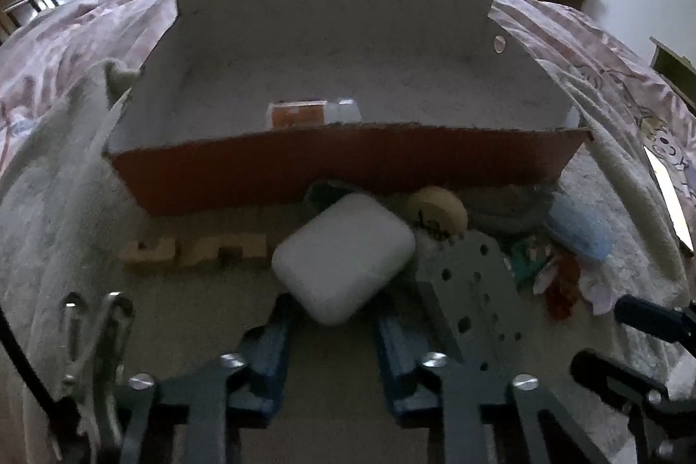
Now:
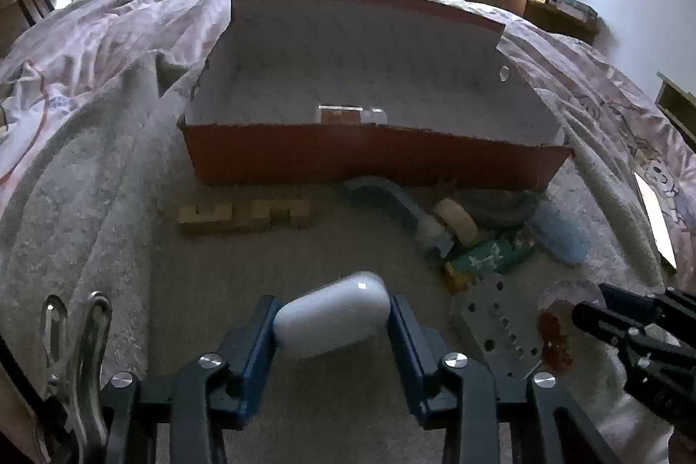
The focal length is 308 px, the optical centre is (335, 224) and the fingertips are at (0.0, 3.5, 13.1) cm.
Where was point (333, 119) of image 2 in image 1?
[287, 122]
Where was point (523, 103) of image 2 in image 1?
[525, 78]
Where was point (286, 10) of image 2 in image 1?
out of view
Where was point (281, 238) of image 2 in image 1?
[235, 279]
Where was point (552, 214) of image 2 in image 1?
[567, 207]
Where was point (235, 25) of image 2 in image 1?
[181, 21]
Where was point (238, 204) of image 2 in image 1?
[184, 241]
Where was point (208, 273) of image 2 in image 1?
[161, 318]
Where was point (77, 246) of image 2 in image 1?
[27, 304]
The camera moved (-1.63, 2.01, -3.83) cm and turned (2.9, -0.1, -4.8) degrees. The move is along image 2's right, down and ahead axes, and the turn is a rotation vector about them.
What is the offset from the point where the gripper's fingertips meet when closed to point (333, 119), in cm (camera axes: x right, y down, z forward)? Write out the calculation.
In image 1: (287, 122)
Lens distortion: small
With the camera's turn undone = (287, 122) rotated by (-2.9, 0.1, 4.8) degrees = (296, 135)
Parallax in x = 296 - 333 = -37 px
Pixels from centre = 296 - 335 = -39 px
Depth = (focal length · move right - pixels from centre · move ahead) / parallax = (308 · (-1.63) - (-39) · (-3.83)) / (-37) = (-502.04 - 149.37) / (-37) = -651.41 / (-37) = 17.6 cm
Right of the camera ≈ -0.2 cm
Down from the camera ≈ -6.2 cm
From the fingertips = (right, down, depth) - fingertips = (-0.2, -6.2, 17.6) - (0.0, 3.5, 13.1) = (-0.2, -9.7, 4.5) cm
If I closed now, would that point be between the fingertips? no
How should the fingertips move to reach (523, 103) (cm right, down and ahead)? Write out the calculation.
In image 1: (525, 78)
Lens distortion: too large to triangulate
Estimated depth ≈ 24.5 cm
Right of the camera ≈ 18.5 cm
Down from the camera ≈ -11.9 cm
From the fingertips = (right, down, depth) - fingertips = (18.5, -11.9, 24.5) - (0.0, 3.5, 13.1) = (18.5, -15.4, 11.4) cm
If I closed now, would that point be between the fingertips? no
